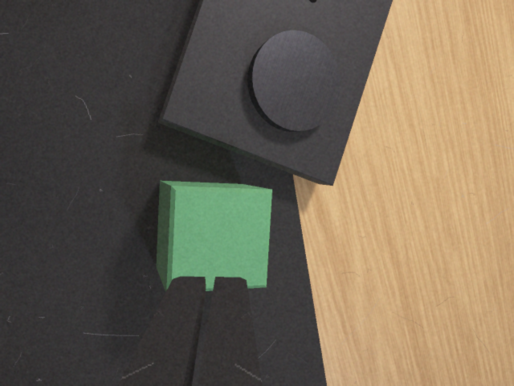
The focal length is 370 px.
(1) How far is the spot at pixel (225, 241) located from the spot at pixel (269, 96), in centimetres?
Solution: Roughly 6.6 cm
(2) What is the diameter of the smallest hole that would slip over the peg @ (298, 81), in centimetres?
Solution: Roughly 4.4 cm
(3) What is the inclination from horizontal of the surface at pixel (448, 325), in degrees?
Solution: Roughly 0 deg
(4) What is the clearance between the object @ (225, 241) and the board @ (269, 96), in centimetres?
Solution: Roughly 1.3 cm
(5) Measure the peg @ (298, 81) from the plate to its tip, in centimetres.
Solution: Roughly 0.6 cm
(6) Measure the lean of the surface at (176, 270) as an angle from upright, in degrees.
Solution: Roughly 89 deg
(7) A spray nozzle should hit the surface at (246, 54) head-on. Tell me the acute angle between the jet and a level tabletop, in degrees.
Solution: Roughly 90 deg
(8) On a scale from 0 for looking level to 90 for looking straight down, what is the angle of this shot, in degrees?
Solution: Roughly 69 deg
